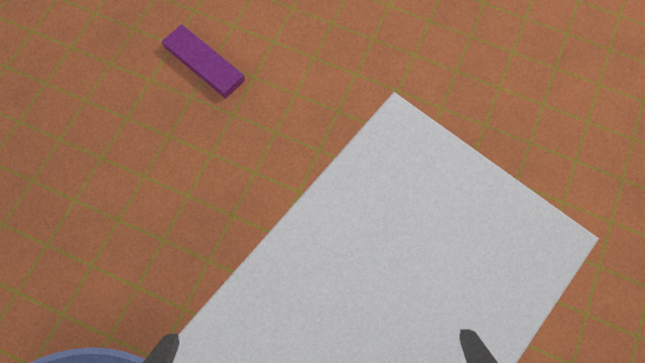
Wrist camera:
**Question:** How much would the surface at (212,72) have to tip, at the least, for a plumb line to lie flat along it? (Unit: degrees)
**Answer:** 90

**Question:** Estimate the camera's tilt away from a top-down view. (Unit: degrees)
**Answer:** 20

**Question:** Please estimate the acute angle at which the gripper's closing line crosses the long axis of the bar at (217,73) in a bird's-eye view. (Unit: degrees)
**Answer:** 42

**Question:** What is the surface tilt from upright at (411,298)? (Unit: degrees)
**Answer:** 90

